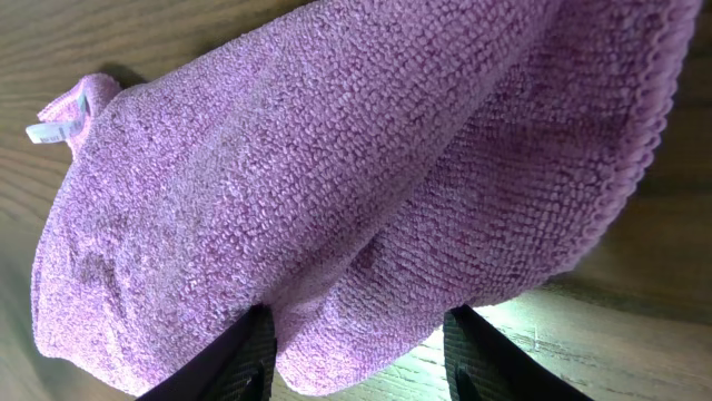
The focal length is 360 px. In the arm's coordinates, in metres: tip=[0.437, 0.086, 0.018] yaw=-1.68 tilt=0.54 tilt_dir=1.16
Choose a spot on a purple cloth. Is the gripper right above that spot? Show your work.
Purple cloth: pixel (379, 166)
Spot straight below the gripper: (371, 311)
Offset right in the image ≈ 0.005 m
Offset up in the image ≈ 0.044 m
Image right, in the arm's axes = (cos(yaw), sin(yaw)) = (cos(-1.68), sin(-1.68)) = (-0.109, -0.994)
Image up, in the arm's axes = (-sin(yaw), cos(yaw)) = (0.994, -0.109)
Move = offset right × image right + offset up × image up = 0.005 × (-0.109, -0.994) + 0.044 × (0.994, -0.109) = (0.043, -0.010) m
Goal = tip + move = (0.437, 0.086) + (0.043, -0.010) = (0.480, 0.076) m
Distance to move = √(0.043² + (-0.010)²) = 0.044 m
Lined up (within 0.02 m)? 0.044 ≥ 0.02, so no
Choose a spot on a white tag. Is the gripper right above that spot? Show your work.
White tag: pixel (48, 133)
Spot straight below the gripper: (371, 311)
Offset right in the image ≈ -0.197 m
Offset up in the image ≈ 0.040 m
Image right, in the arm's axes = (cos(yaw), sin(yaw)) = (cos(-1.68), sin(-1.68)) = (-0.109, -0.994)
Image up, in the arm's axes = (-sin(yaw), cos(yaw)) = (0.994, -0.109)
Move = offset right × image right + offset up × image up = -0.197 × (-0.109, -0.994) + 0.040 × (0.994, -0.109) = (0.061, 0.191) m
Goal = tip + move = (0.437, 0.086) + (0.061, 0.191) = (0.498, 0.277) m
Distance to move = √(0.061² + 0.191²) = 0.201 m
Lined up (within 0.02 m)? 0.201 ≥ 0.02, so no
